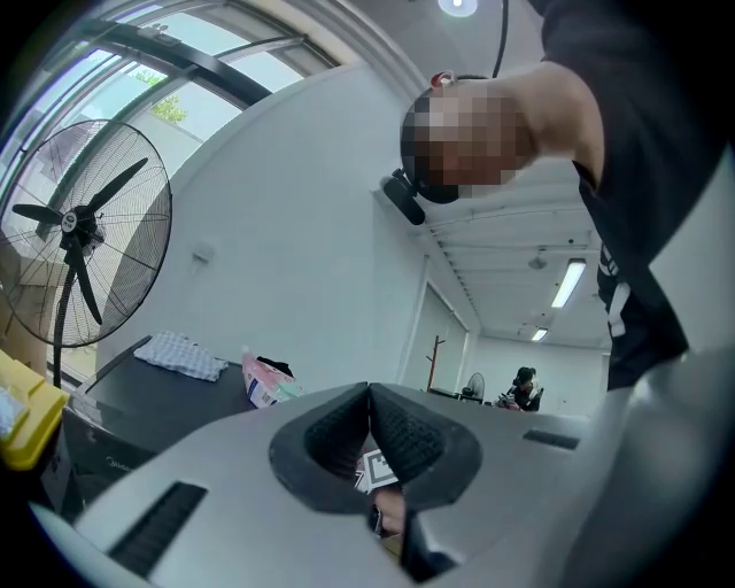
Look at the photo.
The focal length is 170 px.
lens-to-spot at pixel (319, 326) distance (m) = 1.3
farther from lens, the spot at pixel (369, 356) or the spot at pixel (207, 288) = spot at pixel (369, 356)
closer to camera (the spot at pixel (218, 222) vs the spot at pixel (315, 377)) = spot at pixel (218, 222)
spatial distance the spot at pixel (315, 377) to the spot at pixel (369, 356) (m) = 0.6
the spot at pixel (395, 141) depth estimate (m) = 2.1
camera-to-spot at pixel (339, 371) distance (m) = 1.4
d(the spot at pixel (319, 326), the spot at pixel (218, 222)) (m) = 1.0
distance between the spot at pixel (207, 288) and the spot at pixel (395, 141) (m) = 2.9
